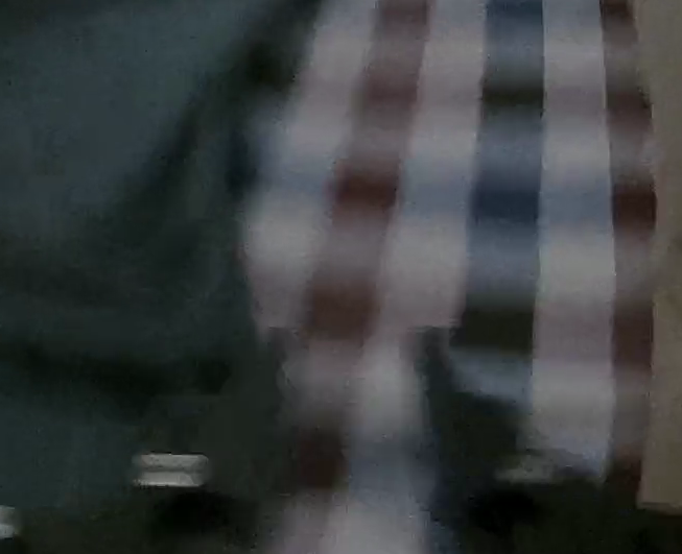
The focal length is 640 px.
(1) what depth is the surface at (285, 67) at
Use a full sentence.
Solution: The distance between the lens and the surface at (285, 67) is 25.9 cm.
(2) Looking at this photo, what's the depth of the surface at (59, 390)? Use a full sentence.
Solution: The depth of the surface at (59, 390) is 19.4 cm.
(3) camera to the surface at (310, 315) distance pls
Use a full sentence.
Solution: The z-distance from the camera to the surface at (310, 315) is 20.4 cm.
